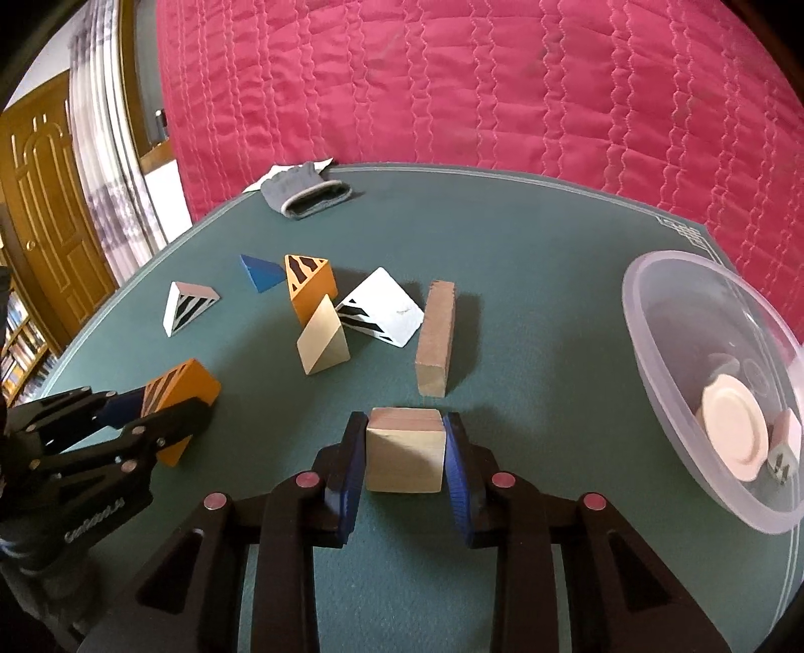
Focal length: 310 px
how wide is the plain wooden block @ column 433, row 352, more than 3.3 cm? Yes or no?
No.
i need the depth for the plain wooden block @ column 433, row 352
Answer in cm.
It's 13.5 cm away.
